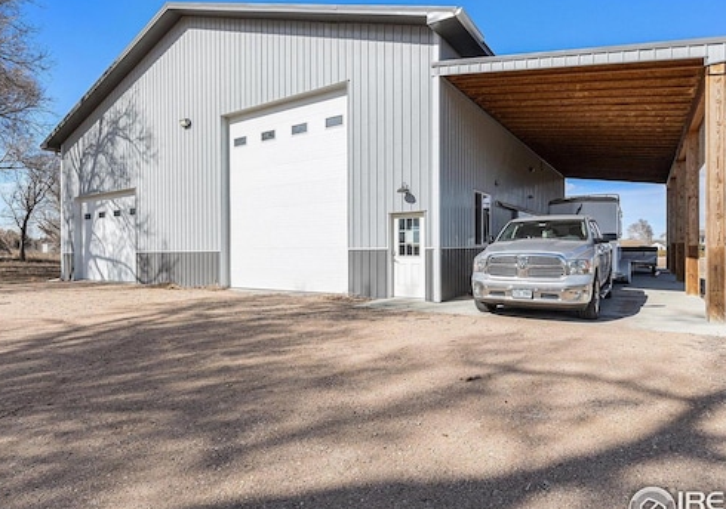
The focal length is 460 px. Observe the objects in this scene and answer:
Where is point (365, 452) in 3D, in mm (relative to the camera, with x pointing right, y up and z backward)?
(8, -1364, -3215)

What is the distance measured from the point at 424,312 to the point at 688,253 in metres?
8.31

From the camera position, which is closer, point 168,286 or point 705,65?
point 705,65

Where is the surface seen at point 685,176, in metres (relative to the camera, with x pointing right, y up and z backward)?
(9.53, 2.32, -14.26)

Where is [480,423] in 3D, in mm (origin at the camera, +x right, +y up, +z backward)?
(915, -1330, -3709)

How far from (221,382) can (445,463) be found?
2.61 metres

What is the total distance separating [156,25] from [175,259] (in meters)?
7.72

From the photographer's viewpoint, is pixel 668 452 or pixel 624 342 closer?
pixel 668 452

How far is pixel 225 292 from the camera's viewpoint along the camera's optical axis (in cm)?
1324

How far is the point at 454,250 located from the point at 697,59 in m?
5.80

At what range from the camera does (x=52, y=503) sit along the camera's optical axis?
8.33 ft

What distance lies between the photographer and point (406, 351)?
6010 mm

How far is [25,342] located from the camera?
659cm

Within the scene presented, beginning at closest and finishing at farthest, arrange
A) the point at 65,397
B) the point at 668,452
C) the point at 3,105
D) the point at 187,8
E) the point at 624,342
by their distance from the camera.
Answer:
the point at 668,452 < the point at 65,397 < the point at 624,342 < the point at 187,8 < the point at 3,105

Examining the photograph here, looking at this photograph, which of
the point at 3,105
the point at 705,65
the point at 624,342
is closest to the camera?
the point at 624,342

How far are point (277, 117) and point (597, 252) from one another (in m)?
8.88

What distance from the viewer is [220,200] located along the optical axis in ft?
45.7

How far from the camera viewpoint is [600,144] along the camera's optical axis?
16994mm

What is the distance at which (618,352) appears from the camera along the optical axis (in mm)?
5861

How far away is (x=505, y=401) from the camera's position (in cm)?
420

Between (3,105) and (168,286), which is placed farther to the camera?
(3,105)

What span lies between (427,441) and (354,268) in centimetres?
828

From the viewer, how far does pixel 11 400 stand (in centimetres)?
418
